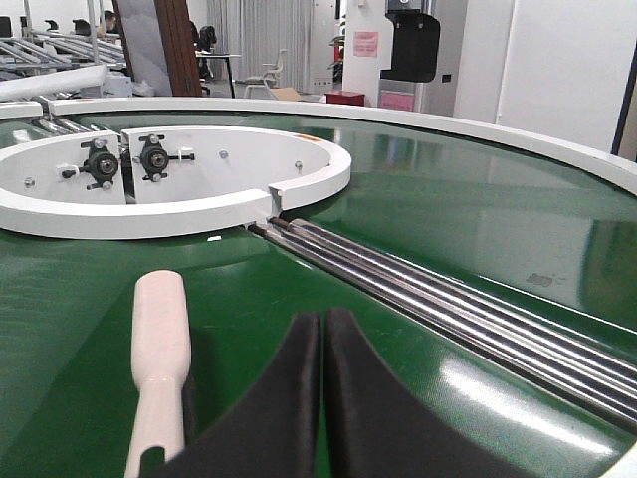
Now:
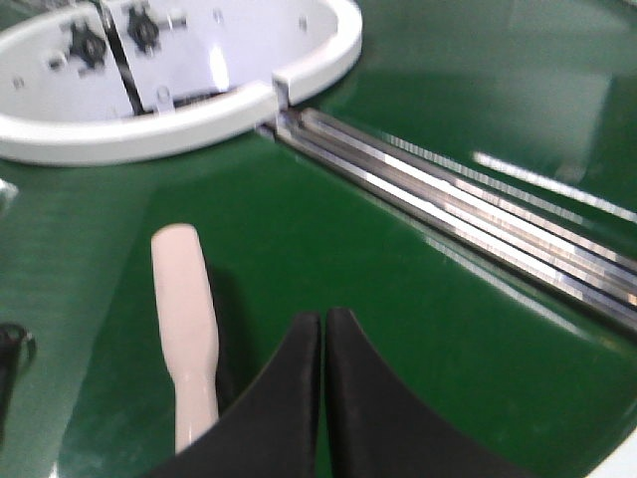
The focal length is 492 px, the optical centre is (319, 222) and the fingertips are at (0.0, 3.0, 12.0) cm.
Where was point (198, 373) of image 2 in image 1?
[167, 377]
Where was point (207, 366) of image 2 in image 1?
[177, 374]
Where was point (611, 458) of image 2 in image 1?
out of view
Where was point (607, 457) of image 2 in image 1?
out of view
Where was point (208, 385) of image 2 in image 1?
[176, 387]
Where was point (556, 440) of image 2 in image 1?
out of view
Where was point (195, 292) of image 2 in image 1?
[174, 317]
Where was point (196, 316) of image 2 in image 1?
[172, 335]
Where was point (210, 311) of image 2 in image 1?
[186, 335]
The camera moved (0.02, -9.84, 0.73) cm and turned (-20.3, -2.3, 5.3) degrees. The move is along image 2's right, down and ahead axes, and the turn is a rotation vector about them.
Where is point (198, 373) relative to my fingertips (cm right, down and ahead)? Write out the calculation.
Match in image 1: (167, 377)
Lens distortion: small
Corrected for the turn = (167, 377) rotated by (20.3, 2.3, -5.3) degrees = (202, 209)
Disparity in y = 209 - 373 = -164 px
Pixels from centre = 209 - 222 = -13 px
Depth = (focal length · move down - pixels from centre · move ahead) / disparity = (492 · (-9.84) - (-13) · 0.73) / (-164) = (-4841.28 - (-9.49)) / (-164) = -4831.79 / (-164) = 29.5 cm
Right of the camera = (x - centre x) · depth / focal length = (198 - 319) · 29.5 / 492 = -7.3 cm
Down from the camera = (y - centre y) · depth / focal length = (373 - 222) · 29.5 / 492 = 9.1 cm
From the fingertips = (right, down, depth) - fingertips = (-7.3, 9.1, 29.5) - (0.0, 3.0, 12.0) = (-7.3, 6.1, 17.5) cm
Is that point where the fingertips would close? no
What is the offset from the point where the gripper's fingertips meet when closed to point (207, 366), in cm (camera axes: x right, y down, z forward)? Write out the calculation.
Match in image 1: (177, 374)
Lens distortion: small
Corrected for the turn = (177, 374) rotated by (20.3, 2.3, -5.3) degrees = (210, 205)
Disparity in y = 205 - 366 = -161 px
Pixels from centre = 205 - 222 = -17 px
Depth = (focal length · move down - pixels from centre · move ahead) / disparity = (492 · (-9.84) - (-17) · 0.73) / (-161) = (-4841.28 - (-12.41)) / (-161) = -4828.87 / (-161) = 30.0 cm
Right of the camera = (x - centre x) · depth / focal length = (207 - 319) · 30.0 / 492 = -6.8 cm
Down from the camera = (y - centre y) · depth / focal length = (366 - 222) · 30.0 / 492 = 8.8 cm
From the fingertips = (right, down, depth) - fingertips = (-6.8, 8.8, 30.0) - (0.0, 3.0, 12.0) = (-6.8, 5.8, 18.0) cm
Is that point where the fingertips would close? no
